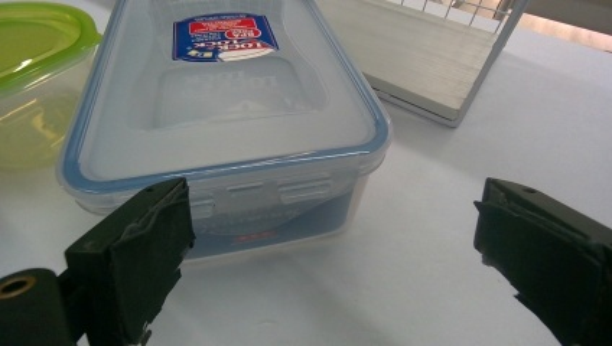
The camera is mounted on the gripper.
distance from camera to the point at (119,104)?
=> 12.9cm.
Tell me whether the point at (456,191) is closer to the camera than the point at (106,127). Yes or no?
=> No.
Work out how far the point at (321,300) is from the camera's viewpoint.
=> 14.8cm.
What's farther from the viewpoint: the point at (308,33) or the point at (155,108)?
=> The point at (308,33).
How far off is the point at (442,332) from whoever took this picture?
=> 14.2cm.
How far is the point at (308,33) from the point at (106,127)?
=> 11.2cm.
